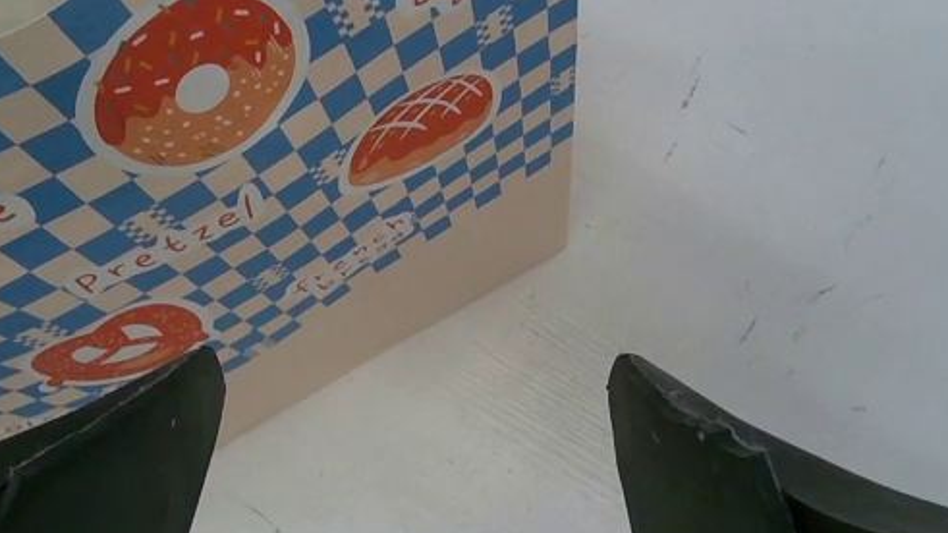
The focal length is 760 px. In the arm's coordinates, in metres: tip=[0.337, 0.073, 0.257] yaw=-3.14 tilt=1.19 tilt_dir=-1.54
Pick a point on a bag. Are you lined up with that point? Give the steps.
Bag: pixel (267, 140)
Going straight down, the gripper lands at: (468, 462)
Gap right in the picture ≈ -0.040 m
Gap up in the picture ≈ 0.062 m
Picture right, in the arm's axes = (cos(yaw), sin(yaw)) = (cos(-3.14), sin(-3.14)) = (-1.000, -0.002)
Picture up, in the arm's axes = (-sin(yaw), cos(yaw)) = (0.002, -1.000)
Move = gap right * picture right + gap up * picture up = -0.040 * (-1.000, -0.002) + 0.062 * (0.002, -1.000) = (0.040, -0.062) m
New position = tip + move = (0.337, 0.073) + (0.040, -0.062) = (0.377, 0.011) m
Distance to move = sqrt(0.040^2 + (-0.062)^2) = 0.074 m
Lined up (within 0.02 m)? 0.074 >= 0.02, so no
